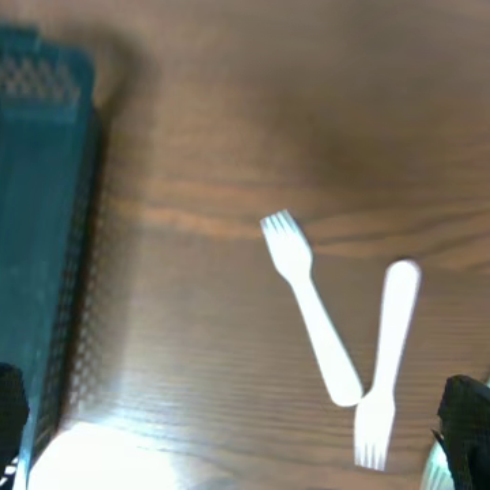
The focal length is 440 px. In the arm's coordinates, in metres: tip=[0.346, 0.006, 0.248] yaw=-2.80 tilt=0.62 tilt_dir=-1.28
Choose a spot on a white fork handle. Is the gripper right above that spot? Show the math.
White fork handle: pixel (334, 360)
Where the gripper would land: (218, 348)
Offset right in the picture ~ 0.092 m
Offset up in the picture ~ -0.007 m
Picture right, in the arm's axes = (cos(yaw), sin(yaw)) = (cos(-2.80), sin(-2.80)) = (-0.942, -0.335)
Picture up, in the arm's axes = (-sin(yaw), cos(yaw)) = (0.335, -0.942)
Move = offset right * picture right + offset up * picture up = 0.092 * (-0.942, -0.335) + (-0.007) * (0.335, -0.942) = (-0.089, -0.024) m
Target = tip + move = (0.346, 0.006) + (-0.089, -0.024) = (0.257, -0.018) m
Distance to move = sqrt((-0.089)**2 + (-0.024)**2) = 0.092 m
Lined up (within 0.02 m)? 0.092 >= 0.02, so no
